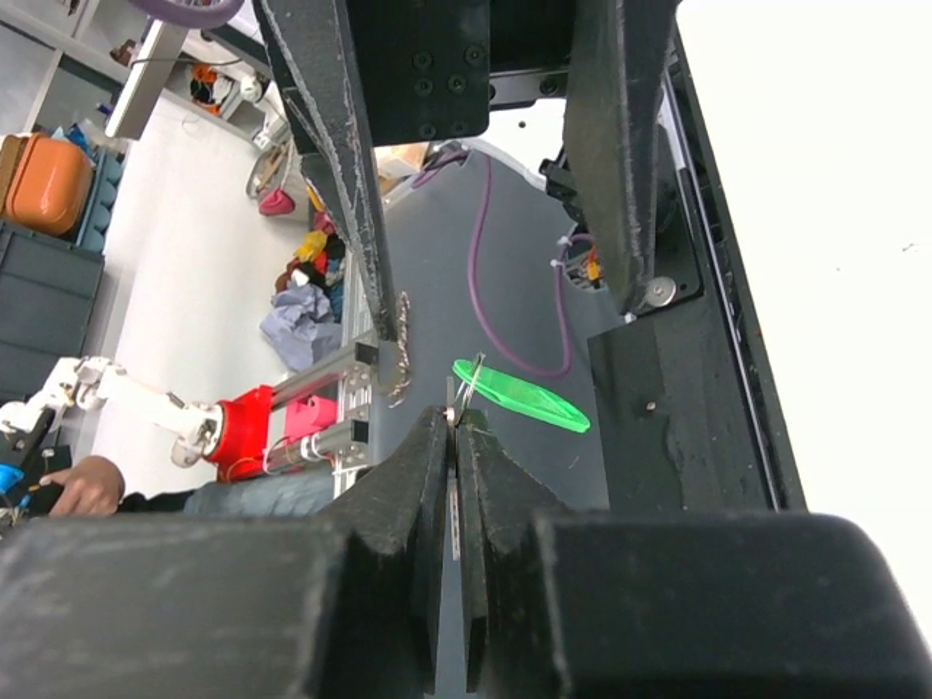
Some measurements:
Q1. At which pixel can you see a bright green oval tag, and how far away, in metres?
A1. <522, 396>, 0.146 m

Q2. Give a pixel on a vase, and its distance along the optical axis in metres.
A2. This image doesn't seem to have a vase in it.

